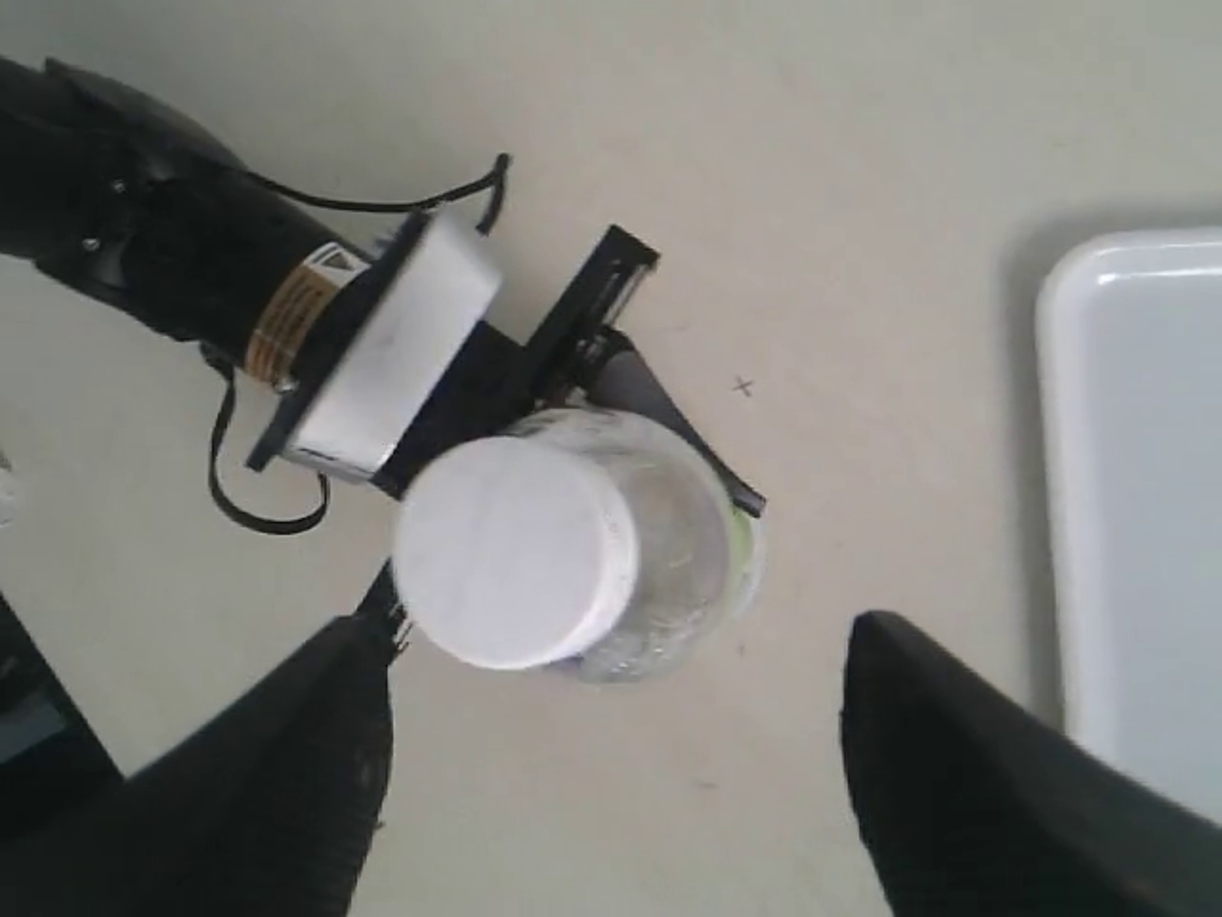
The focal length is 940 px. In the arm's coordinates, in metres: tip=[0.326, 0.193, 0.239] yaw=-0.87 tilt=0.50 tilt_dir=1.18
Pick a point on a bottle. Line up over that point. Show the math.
Bottle: pixel (575, 543)
Spot straight below the gripper: (711, 607)
Gap right in the image ≈ -0.015 m
Gap up in the image ≈ 0.016 m
Image right, in the arm's axes = (cos(yaw), sin(yaw)) = (cos(-0.87), sin(-0.87)) = (0.645, -0.764)
Image up, in the arm's axes = (-sin(yaw), cos(yaw)) = (0.764, 0.645)
Move = gap right × image right + gap up × image up = -0.015 × (0.645, -0.764) + 0.016 × (0.764, 0.645) = (0.003, 0.022) m
Goal = tip + move = (0.326, 0.193) + (0.003, 0.022) = (0.329, 0.215) m
Length of the move = √(0.003² + 0.022²) = 0.022 m
Lined up before the move (within 0.02 m)? 0.022 ≥ 0.02, so no
